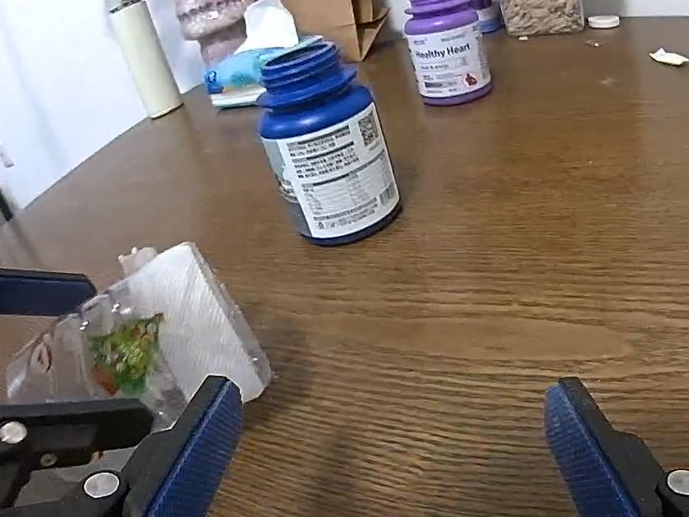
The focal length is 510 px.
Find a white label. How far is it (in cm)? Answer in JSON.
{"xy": [334, 173], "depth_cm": 24.6}
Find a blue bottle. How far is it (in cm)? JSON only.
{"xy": [320, 131], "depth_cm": 23.5}
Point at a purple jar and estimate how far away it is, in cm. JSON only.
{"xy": [448, 57], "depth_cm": 38.5}
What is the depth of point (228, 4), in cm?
67.9
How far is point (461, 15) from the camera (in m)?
0.372
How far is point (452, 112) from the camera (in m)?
0.399
